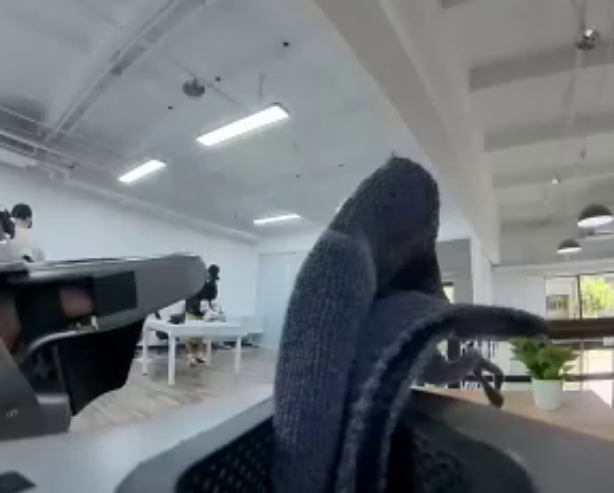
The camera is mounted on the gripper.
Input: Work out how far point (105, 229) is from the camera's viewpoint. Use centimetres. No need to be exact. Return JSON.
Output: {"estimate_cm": 533}
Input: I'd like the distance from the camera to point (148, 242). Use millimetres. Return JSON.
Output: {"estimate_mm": 5898}
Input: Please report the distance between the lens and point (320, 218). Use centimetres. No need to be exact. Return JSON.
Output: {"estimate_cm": 639}
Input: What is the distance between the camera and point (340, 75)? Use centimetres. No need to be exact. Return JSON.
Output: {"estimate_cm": 337}
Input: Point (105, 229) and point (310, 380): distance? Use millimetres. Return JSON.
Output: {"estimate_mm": 6386}
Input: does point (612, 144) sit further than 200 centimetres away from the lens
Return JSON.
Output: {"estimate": true}
